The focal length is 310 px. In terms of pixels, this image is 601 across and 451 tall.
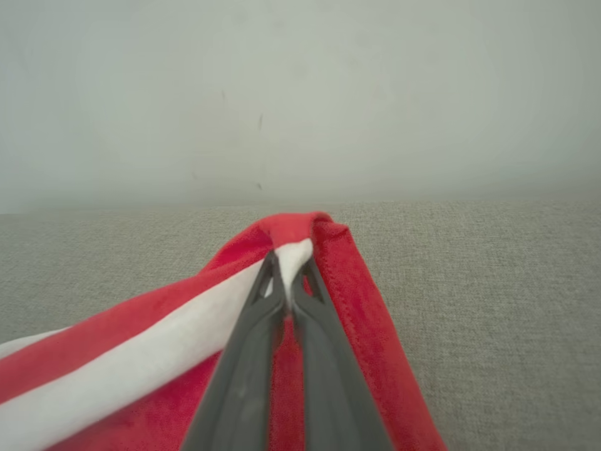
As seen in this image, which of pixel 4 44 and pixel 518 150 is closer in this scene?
pixel 518 150

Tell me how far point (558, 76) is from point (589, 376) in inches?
10.52

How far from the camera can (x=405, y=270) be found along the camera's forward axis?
6.27 inches

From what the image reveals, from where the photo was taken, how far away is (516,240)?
160 mm

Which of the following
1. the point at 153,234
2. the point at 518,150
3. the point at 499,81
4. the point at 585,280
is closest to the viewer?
the point at 585,280

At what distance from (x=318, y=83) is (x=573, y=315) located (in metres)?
0.273

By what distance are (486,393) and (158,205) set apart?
46.6cm

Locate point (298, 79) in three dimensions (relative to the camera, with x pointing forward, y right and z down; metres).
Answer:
(0.309, -0.002, -0.141)

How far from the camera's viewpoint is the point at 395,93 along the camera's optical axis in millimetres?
299

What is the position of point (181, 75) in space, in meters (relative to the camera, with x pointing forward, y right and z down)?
(0.328, -0.124, -0.156)

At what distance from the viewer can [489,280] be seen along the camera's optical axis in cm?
14.4

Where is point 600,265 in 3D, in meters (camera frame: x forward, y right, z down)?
(0.137, 0.140, 0.019)

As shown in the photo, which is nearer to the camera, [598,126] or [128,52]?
[598,126]

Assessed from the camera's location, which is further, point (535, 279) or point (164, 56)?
point (164, 56)

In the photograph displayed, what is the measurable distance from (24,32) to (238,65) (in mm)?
241

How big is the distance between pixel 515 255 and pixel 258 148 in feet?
0.941

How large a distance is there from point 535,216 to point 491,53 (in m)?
0.168

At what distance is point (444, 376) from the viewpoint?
0.374ft

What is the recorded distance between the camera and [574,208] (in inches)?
6.75

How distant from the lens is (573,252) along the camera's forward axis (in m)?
0.147

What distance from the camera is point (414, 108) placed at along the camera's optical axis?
304mm

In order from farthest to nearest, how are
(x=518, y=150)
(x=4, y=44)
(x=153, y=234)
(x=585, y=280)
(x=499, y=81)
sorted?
(x=4, y=44)
(x=518, y=150)
(x=499, y=81)
(x=153, y=234)
(x=585, y=280)

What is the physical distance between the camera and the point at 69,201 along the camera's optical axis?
1.631ft
